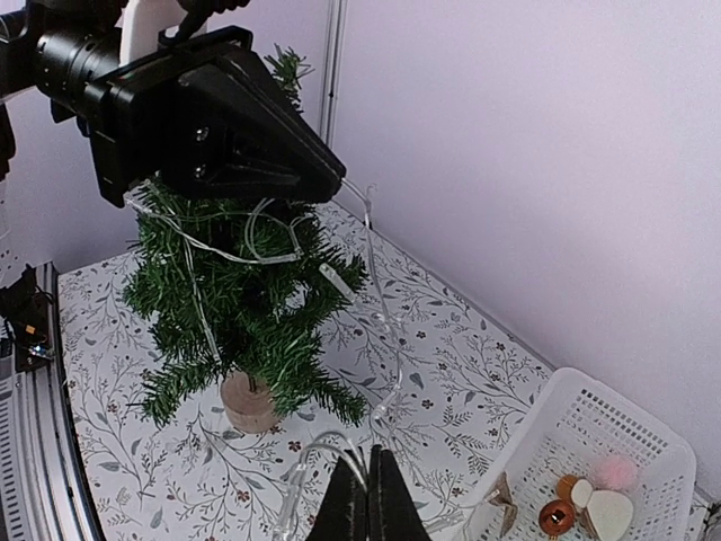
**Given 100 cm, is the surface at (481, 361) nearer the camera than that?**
yes

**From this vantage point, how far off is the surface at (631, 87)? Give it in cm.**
roughly 39.2 cm

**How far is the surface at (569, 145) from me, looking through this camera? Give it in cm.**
roughly 49.9 cm

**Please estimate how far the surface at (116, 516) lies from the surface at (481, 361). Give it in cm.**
roughly 58.7 cm

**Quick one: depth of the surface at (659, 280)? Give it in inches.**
roughly 17.3 in

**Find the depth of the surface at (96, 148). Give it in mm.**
roughly 130 mm

